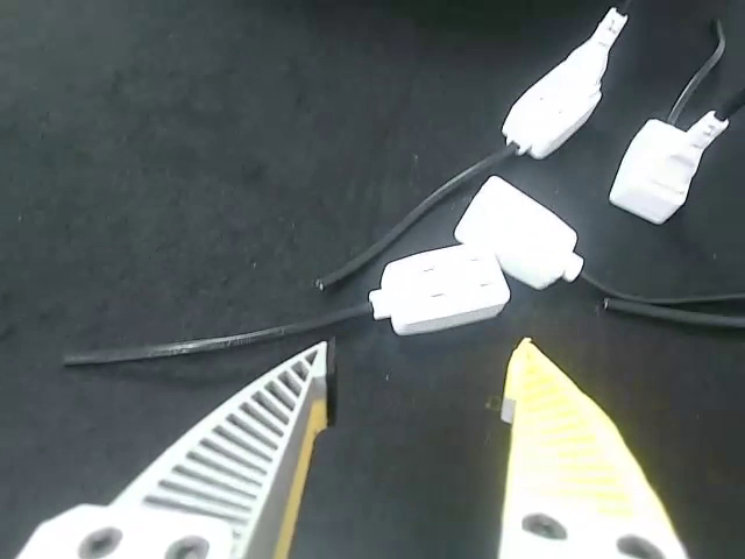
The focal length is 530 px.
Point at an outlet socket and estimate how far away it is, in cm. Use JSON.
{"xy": [442, 292], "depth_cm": 21.1}
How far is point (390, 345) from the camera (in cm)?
22.6
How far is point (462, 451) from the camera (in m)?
0.209
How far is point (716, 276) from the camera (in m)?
0.255
